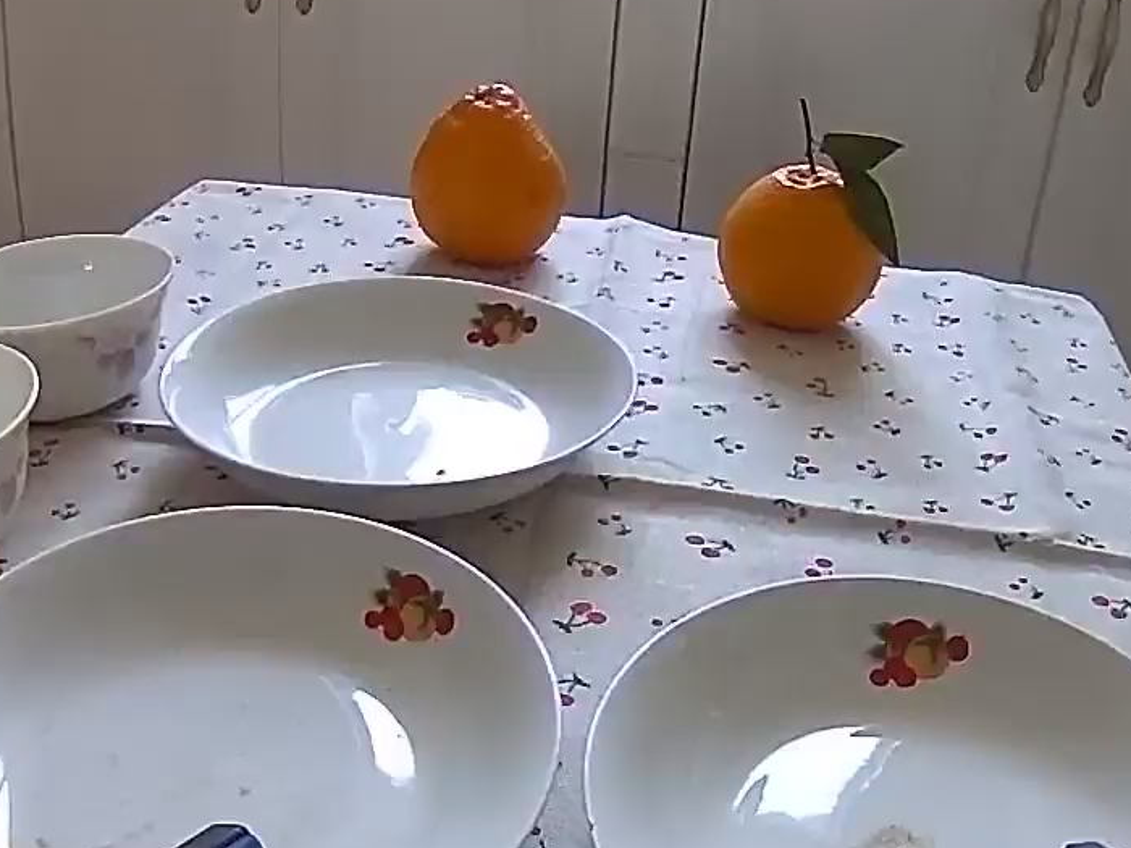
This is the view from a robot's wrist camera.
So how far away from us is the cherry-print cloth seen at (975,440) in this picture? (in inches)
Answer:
20.6 in
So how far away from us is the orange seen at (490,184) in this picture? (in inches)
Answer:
23.2 in
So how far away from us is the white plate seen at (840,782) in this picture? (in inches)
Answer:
13.0 in
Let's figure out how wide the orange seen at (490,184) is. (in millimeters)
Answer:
79 mm
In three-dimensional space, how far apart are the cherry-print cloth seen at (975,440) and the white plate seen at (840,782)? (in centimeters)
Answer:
24.3 cm
